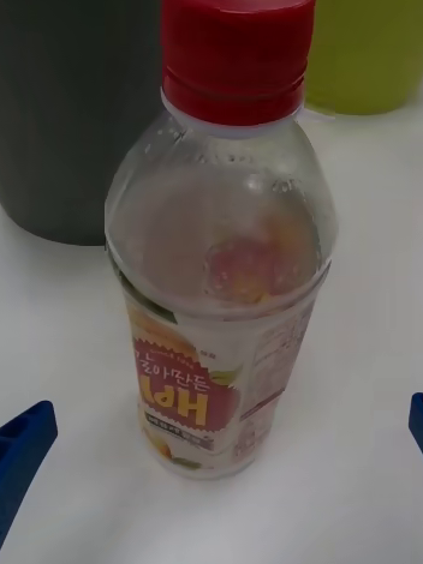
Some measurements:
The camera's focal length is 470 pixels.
Operator: Which is the closer of the two, the point at (x=350, y=199) or the bottle at (x=221, y=241)?
(a) the bottle at (x=221, y=241)
(b) the point at (x=350, y=199)
Robot: a
Operator: What depth does the camera see the gray bin at (x=84, y=48) at?
(a) 382 mm
(b) 697 mm
(c) 210 mm
Robot: c
Operator: Of the two, the point at (x=276, y=243) and the point at (x=118, y=547), which is closest to the camera?
(a) the point at (x=276, y=243)
(b) the point at (x=118, y=547)
Robot: a
Operator: What's the depth to the point at (x=31, y=199)?
(a) 842 mm
(b) 298 mm
(c) 501 mm
(d) 1415 mm
Robot: b
Operator: Depth comparison between the point at (x=261, y=95) and the point at (x=25, y=243): which is farther?
(a) the point at (x=25, y=243)
(b) the point at (x=261, y=95)
Robot: a
Operator: i need the depth for the point at (x=42, y=379)
(a) 139 mm
(b) 267 mm
Robot: b
Operator: How far is the bottle at (x=221, y=241) from the gray bin at (x=84, y=48)?
(a) 313 mm
(b) 214 mm
(c) 146 mm
Robot: c
Operator: Determine the distance from the point at (x=350, y=199) to the point at (x=276, y=243).
(a) 587 mm
(b) 126 mm
(c) 271 mm
Robot: c
